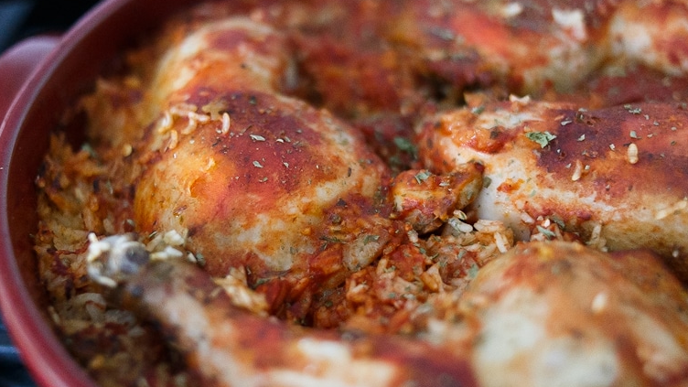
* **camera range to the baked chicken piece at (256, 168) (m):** 0.36
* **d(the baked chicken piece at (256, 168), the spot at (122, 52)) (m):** 0.12
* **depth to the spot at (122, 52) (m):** 0.44
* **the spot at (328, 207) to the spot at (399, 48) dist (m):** 0.12
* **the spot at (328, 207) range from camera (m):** 0.36
